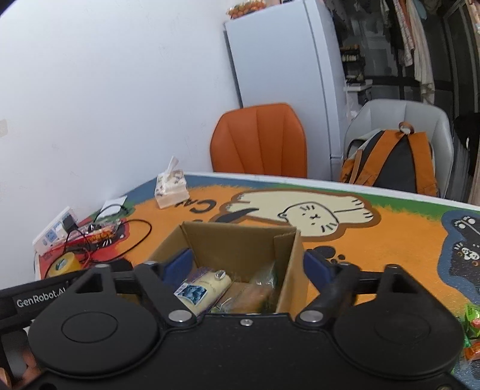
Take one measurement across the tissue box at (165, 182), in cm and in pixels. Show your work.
Actual size ≈ 8.3 cm
Opposite edges: (155, 186), (184, 177)
Size in the image = √((184 − 155)² + (186 − 177)²) = 30 px
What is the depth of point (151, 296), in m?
0.07
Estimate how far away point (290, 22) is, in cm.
82.0
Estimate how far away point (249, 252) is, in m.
0.26
